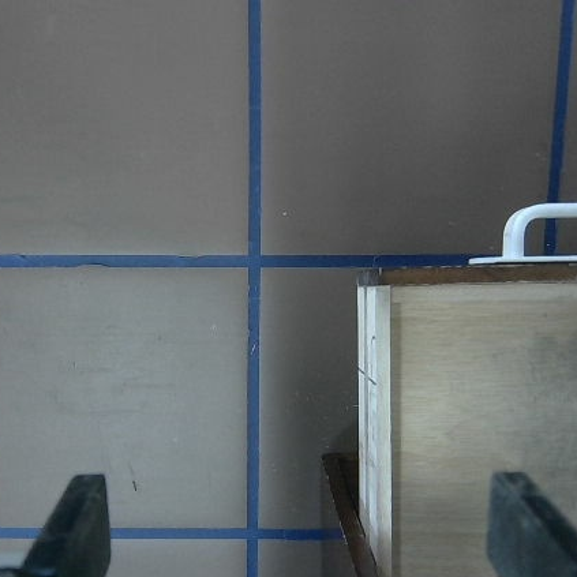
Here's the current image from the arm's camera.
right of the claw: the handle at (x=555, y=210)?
Yes

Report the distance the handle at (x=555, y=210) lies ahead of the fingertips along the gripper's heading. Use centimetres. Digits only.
22.3

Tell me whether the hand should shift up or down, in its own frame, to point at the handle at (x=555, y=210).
up

